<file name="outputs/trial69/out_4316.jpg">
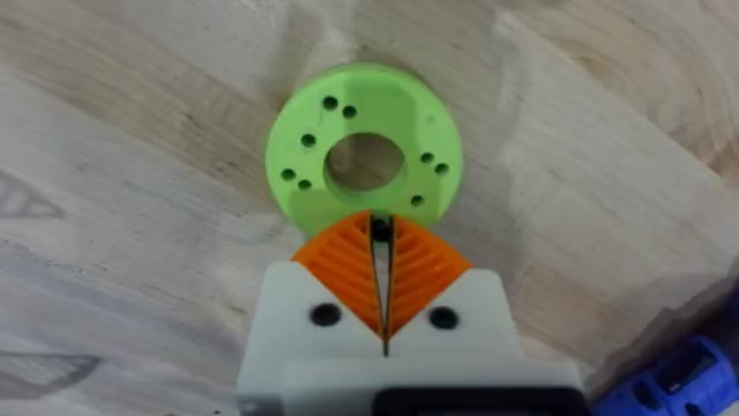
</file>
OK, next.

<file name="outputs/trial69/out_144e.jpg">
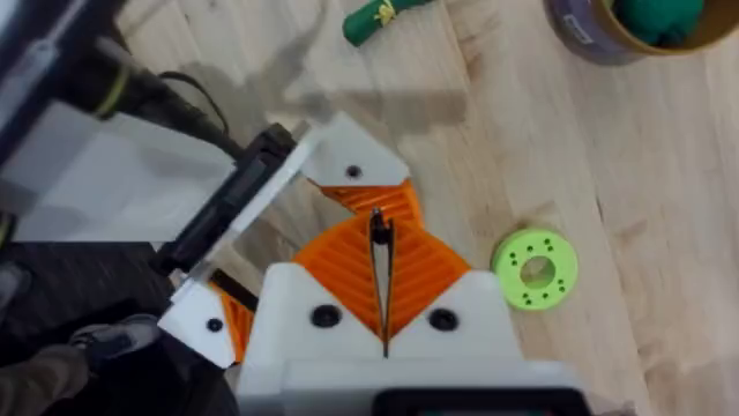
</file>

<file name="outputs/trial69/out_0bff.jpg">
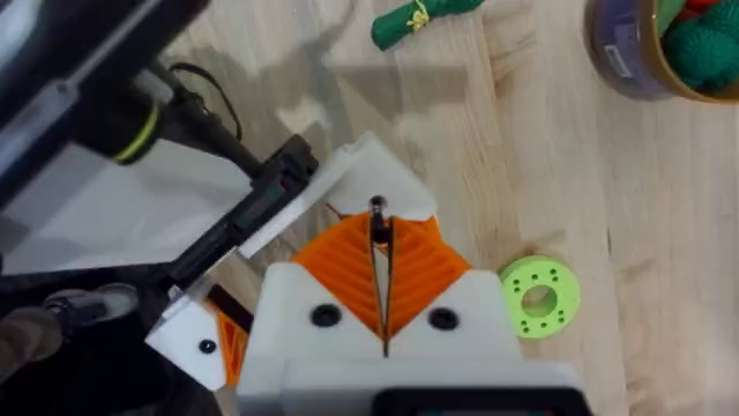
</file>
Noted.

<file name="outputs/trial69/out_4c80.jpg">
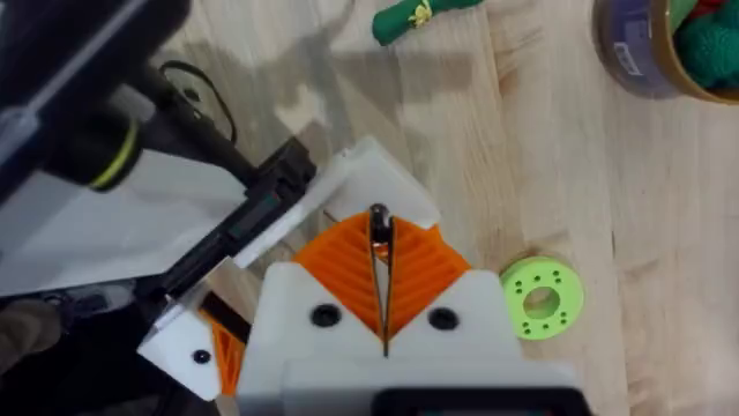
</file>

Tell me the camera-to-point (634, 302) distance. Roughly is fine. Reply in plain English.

Approximately 0.45 metres.

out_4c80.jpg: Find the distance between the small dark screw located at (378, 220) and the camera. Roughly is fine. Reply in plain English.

The small dark screw located at (378, 220) sits about 0.18 metres away.

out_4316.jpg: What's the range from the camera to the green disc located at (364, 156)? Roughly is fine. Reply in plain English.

0.20 metres or so.

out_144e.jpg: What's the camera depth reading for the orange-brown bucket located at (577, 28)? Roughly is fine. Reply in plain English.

The orange-brown bucket located at (577, 28) sits about 0.36 metres away.

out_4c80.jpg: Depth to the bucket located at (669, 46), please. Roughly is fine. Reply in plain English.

It's roughly 0.28 metres from the lens.

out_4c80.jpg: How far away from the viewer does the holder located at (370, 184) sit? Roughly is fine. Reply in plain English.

It's about 0.21 metres away.

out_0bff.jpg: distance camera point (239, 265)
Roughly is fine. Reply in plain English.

Depth: 0.42 metres.

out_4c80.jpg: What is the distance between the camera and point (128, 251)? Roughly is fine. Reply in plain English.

It's 0.16 metres away.

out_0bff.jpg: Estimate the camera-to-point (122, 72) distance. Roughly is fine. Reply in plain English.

I'd estimate 0.08 metres.

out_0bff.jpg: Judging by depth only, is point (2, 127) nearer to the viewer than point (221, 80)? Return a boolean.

True

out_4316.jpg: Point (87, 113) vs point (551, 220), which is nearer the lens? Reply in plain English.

Closer: point (87, 113)

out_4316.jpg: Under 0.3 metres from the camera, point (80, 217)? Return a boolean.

True

